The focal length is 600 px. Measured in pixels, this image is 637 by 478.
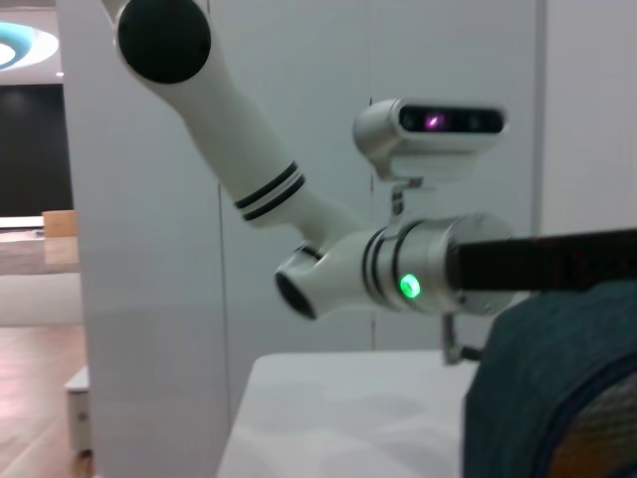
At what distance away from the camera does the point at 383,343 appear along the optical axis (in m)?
1.456

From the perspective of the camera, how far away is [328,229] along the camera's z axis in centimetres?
47.9

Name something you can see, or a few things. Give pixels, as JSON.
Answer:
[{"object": "bag", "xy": [537, 378]}]

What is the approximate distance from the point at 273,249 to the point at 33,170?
12.140 ft

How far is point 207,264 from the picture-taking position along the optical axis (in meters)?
1.450

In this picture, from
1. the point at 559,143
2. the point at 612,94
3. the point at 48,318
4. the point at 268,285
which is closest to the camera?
the point at 612,94

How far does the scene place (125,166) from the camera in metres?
1.415

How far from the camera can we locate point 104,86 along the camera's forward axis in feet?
4.514

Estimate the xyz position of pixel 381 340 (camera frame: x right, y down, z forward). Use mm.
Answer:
(136, 238, 1454)

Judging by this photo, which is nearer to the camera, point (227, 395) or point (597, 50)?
point (597, 50)

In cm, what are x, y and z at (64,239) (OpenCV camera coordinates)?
(-187.9, -1.5, 437.3)

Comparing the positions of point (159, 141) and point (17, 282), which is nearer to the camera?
point (159, 141)

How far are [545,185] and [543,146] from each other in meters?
0.084

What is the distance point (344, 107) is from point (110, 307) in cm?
74.6

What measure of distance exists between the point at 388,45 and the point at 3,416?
5.898 feet

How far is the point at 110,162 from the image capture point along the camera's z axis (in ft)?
4.642

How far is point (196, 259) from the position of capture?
1.449m

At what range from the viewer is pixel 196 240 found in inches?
56.71
